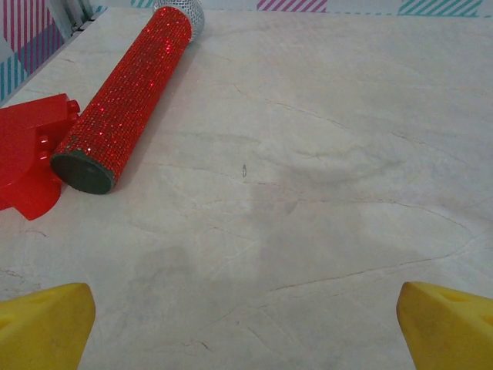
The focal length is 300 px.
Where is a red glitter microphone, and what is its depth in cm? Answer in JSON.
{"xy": [128, 100], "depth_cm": 20.1}
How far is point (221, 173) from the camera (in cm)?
20.2
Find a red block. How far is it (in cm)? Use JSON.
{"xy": [30, 150], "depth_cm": 17.6}
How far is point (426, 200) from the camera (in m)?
0.183
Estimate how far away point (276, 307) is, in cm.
14.6
